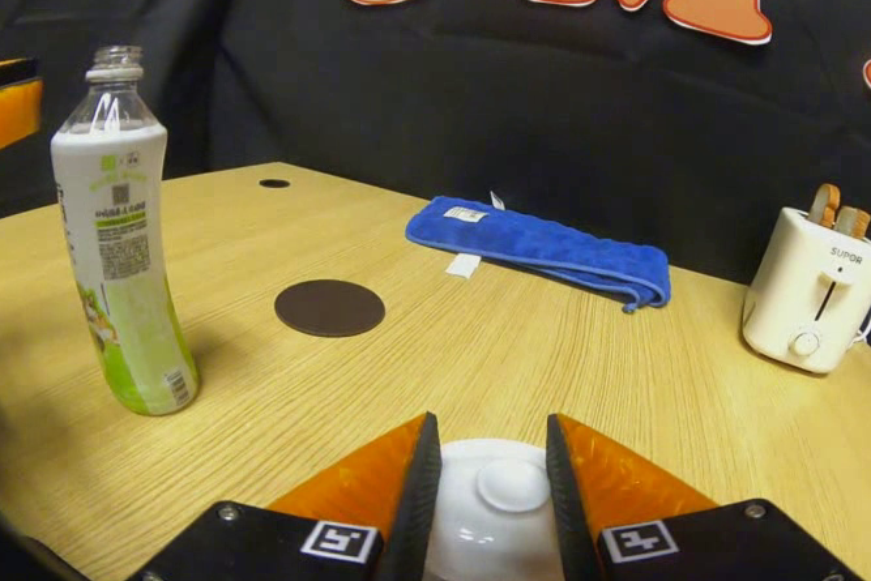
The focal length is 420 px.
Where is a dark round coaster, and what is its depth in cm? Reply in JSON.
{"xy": [329, 308], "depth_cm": 31.3}
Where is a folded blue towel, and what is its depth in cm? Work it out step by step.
Location: (545, 248)
Opposite edges: (410, 220), (670, 286)
Apparent size = sqrt((670 - 410)^2 + (286 - 220)^2) = 268 px
Physical size ≈ 32.1 cm
Depth = focal length * physical size / apparent size = 420 * 32.1 / 268 = 50.3 cm
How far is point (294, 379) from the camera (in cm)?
22.6
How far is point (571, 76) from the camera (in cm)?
49.7
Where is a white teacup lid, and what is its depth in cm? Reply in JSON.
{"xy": [496, 516], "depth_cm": 9.6}
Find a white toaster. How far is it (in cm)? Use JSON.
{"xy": [815, 287], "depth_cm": 28.3}
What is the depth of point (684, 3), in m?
0.399
